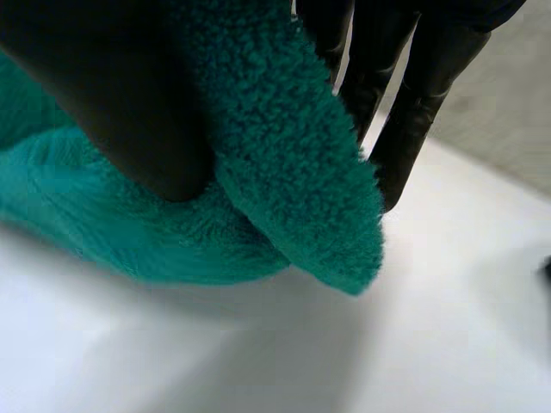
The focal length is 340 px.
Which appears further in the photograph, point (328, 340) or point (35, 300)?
point (328, 340)

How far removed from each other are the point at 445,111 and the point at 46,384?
2.041 feet

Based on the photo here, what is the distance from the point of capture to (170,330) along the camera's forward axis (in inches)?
5.64

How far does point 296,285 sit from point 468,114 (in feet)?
1.674

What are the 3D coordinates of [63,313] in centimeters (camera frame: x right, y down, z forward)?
(-8.4, 4.4, 13.4)

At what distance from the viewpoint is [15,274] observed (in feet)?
0.462

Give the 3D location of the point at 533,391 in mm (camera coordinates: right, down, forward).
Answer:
(138, 99, 179)

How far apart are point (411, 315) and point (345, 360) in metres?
0.062

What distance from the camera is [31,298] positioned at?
135mm

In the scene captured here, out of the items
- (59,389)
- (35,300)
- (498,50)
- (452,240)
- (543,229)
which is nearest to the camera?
(59,389)

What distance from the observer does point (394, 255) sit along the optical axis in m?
0.242

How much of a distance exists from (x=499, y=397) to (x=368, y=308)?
74mm

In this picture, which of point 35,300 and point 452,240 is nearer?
point 35,300

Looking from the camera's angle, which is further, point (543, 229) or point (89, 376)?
point (543, 229)

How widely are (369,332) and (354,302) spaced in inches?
0.75

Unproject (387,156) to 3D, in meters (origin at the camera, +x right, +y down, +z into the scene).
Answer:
(0.043, -0.018, 0.126)

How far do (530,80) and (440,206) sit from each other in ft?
1.031

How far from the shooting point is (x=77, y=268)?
152mm

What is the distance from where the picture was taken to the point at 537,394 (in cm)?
17.8

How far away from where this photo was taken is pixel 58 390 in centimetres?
11.3

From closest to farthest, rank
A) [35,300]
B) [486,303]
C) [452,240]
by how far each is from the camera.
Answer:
1. [35,300]
2. [486,303]
3. [452,240]

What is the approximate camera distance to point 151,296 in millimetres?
153

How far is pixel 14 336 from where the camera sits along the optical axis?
12.2 cm
